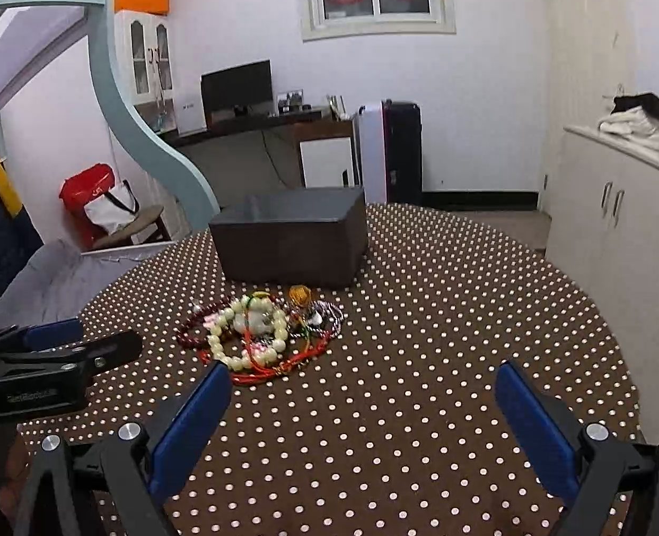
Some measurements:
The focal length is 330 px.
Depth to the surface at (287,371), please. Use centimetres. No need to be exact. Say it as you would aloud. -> twenty-two centimetres
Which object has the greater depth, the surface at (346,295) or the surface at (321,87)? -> the surface at (321,87)
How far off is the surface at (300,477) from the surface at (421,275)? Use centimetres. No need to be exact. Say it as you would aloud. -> twenty-one centimetres
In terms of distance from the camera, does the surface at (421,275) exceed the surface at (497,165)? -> no
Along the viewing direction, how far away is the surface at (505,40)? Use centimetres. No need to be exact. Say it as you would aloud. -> one hundred fifty-six centimetres
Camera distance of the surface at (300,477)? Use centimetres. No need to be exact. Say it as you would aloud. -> fifteen centimetres
